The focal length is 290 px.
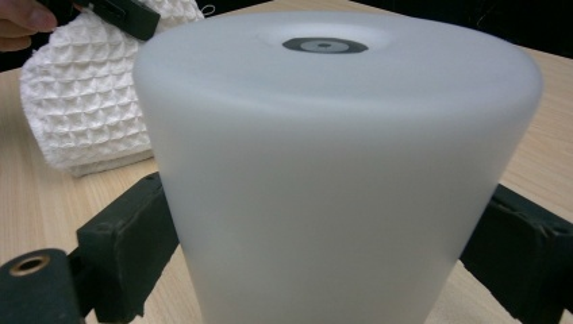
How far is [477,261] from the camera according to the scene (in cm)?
7.5

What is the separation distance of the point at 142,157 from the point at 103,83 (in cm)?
5.9

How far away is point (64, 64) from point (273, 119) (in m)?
0.219

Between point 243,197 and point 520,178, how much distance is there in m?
0.225

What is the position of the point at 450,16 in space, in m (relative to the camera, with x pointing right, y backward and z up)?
(0.770, -1.353, 0.680)

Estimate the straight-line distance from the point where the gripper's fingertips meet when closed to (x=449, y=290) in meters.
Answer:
0.097

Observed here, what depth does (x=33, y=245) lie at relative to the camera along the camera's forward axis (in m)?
0.175

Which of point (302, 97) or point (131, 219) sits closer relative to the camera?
point (302, 97)

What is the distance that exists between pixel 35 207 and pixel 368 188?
0.791 feet

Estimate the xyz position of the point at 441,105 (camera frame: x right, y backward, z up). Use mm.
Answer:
(20, -38, 7)

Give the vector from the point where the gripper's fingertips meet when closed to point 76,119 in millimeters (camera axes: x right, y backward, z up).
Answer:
(-151, -85, 38)

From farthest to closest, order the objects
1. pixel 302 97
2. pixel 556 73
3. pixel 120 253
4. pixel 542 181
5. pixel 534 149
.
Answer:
1. pixel 556 73
2. pixel 534 149
3. pixel 542 181
4. pixel 120 253
5. pixel 302 97

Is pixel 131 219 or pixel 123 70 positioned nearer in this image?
pixel 131 219

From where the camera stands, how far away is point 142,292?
2.65 inches

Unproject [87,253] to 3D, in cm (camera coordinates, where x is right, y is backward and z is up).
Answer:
(-3.9, -5.8, -1.8)

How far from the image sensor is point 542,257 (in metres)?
0.061

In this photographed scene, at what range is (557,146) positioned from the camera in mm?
218

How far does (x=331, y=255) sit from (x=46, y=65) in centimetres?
22.7

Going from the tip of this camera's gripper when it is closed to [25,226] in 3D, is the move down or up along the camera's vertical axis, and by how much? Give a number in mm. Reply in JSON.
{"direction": "down", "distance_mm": 32}

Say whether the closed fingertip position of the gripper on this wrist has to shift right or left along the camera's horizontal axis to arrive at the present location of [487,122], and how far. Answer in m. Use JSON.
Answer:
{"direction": "right", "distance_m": 0.019}

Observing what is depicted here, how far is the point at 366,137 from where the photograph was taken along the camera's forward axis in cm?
3.6

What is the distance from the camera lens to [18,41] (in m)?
0.219

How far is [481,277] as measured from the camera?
0.246 feet

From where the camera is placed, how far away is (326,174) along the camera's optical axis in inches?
1.52

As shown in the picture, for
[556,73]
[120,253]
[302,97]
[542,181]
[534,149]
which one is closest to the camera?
[302,97]

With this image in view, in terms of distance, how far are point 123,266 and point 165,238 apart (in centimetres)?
1.6

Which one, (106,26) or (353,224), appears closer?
(353,224)
